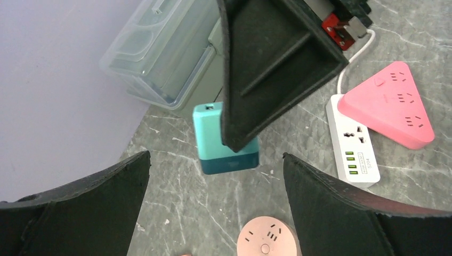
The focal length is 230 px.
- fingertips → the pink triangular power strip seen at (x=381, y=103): 0.34 m
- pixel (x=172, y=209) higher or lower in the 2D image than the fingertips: lower
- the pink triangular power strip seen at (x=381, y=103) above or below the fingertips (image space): above
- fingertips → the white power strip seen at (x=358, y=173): 0.29 m
